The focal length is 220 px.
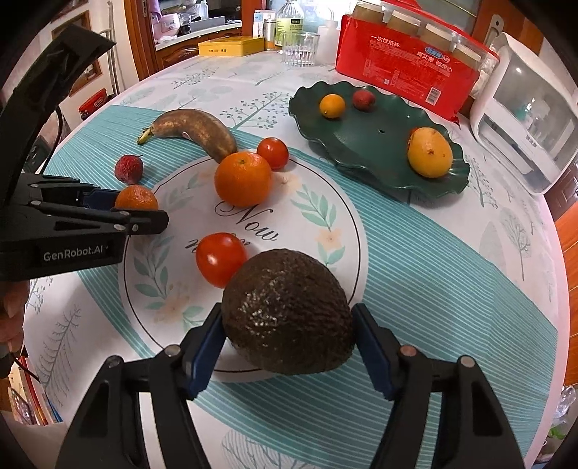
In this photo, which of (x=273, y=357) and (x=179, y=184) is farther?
(x=179, y=184)

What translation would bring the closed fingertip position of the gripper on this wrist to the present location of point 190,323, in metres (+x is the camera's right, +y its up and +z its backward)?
(-0.067, -0.013, -0.001)

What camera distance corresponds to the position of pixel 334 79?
13.15 inches

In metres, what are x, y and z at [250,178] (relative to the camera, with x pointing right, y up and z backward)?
(-0.028, 0.049, -0.149)

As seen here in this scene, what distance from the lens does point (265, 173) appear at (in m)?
0.15

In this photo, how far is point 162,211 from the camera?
5.69 inches

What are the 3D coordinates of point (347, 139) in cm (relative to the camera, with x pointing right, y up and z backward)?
(6.4, 12.2, -22.0)

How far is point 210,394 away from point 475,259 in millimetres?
261

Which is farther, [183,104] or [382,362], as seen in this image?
[183,104]

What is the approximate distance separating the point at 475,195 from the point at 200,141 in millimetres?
339

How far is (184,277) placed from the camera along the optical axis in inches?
5.67

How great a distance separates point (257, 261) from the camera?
0.10 meters

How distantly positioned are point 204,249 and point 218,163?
10.1cm

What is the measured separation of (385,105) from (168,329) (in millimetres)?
392

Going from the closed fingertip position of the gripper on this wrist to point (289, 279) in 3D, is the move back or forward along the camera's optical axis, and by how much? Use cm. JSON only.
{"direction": "back", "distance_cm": 3.5}

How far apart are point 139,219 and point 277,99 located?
0.847 ft

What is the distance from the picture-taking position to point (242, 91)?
0.922 ft

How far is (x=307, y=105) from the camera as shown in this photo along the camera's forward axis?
232mm

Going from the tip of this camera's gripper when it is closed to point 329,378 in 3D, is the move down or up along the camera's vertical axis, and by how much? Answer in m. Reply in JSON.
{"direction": "down", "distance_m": 0.046}

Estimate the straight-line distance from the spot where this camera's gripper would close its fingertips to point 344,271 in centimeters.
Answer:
5.0

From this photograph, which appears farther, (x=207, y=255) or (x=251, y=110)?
(x=251, y=110)

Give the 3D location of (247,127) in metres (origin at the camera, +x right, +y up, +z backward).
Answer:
(-0.049, 0.141, -0.228)

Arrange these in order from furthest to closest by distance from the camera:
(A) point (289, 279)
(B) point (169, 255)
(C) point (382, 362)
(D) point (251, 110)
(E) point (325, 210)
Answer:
(D) point (251, 110), (E) point (325, 210), (B) point (169, 255), (A) point (289, 279), (C) point (382, 362)

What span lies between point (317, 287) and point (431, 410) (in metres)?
0.14

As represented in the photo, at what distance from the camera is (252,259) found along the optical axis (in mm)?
108

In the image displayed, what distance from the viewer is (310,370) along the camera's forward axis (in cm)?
9.2

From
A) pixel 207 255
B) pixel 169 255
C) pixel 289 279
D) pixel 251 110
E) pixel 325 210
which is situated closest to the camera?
pixel 289 279
